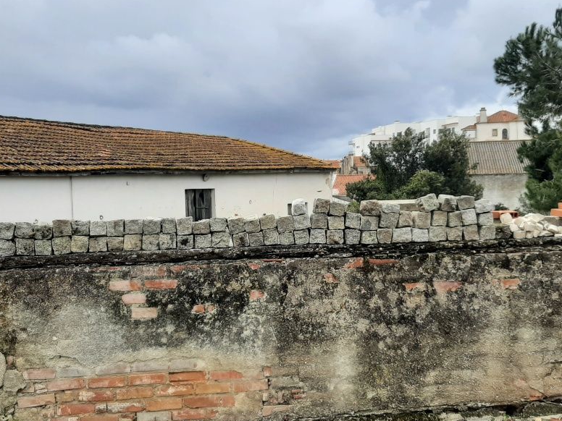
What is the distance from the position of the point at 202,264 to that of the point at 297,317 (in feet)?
2.87

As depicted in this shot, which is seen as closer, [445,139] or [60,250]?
[60,250]

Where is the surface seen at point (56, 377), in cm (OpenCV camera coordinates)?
(-174, 129, 352)

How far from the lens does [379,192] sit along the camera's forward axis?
1047 inches

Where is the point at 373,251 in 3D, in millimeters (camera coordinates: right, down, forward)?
(749, 332, 3711)

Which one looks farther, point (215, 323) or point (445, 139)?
point (445, 139)

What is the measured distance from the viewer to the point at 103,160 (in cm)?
1295

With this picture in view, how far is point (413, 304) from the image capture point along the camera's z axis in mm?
3731

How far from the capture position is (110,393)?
3561 mm

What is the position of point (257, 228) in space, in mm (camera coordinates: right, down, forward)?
(-189, 143, 3661)

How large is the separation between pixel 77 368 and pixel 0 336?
619mm

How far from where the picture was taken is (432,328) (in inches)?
147

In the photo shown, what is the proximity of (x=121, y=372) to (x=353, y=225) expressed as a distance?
85.3 inches

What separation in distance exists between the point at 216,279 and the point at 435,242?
1803 mm

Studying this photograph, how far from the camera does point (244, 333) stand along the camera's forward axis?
12.0ft

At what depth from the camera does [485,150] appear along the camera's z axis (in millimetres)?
32325

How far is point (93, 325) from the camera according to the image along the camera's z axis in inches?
139

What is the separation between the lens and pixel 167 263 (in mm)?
3591

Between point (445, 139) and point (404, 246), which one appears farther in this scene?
point (445, 139)

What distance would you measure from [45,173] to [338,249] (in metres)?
9.88

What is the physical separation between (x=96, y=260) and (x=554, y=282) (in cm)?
370
